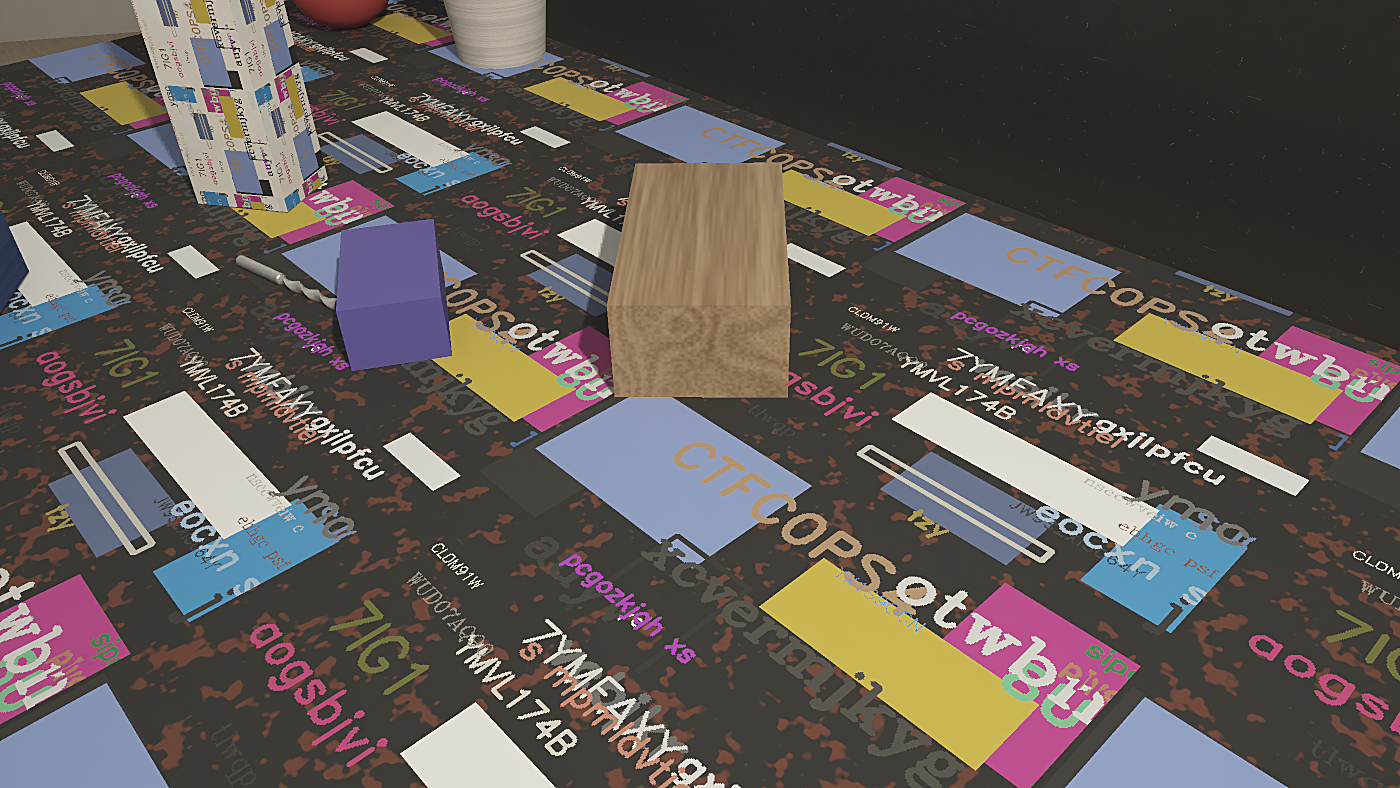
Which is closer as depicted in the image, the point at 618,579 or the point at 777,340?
the point at 618,579

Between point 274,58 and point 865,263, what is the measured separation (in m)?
0.273

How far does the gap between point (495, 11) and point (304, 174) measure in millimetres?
182

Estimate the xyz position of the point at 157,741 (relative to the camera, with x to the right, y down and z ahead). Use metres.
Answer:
(-0.132, 0.085, 0.258)

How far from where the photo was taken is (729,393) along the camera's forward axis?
365 millimetres

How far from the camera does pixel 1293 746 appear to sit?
0.820 feet

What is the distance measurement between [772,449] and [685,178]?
134 millimetres

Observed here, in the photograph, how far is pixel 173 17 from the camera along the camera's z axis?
442 millimetres

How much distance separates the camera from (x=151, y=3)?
441 millimetres

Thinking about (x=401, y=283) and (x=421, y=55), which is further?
(x=421, y=55)

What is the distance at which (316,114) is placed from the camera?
58.7 cm

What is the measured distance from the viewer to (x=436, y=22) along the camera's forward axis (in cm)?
71.7

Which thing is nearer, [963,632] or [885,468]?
[963,632]

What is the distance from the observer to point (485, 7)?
61.5 centimetres

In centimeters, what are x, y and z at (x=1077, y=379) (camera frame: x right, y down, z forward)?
(13.2, -0.5, 37.0)

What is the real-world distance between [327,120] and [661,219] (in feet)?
0.913

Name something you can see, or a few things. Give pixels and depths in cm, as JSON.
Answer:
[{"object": "block", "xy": [702, 283], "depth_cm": 35.6}]

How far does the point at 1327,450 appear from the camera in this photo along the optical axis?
0.336 m
